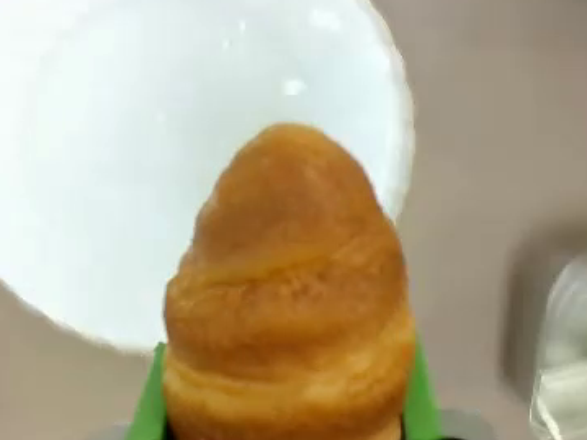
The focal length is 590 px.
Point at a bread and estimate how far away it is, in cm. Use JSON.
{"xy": [288, 313], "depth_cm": 9.8}
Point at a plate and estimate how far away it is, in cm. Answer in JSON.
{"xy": [164, 33], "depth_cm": 24.9}
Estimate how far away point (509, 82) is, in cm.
27.7
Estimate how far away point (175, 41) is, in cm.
25.1
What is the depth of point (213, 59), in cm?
25.6
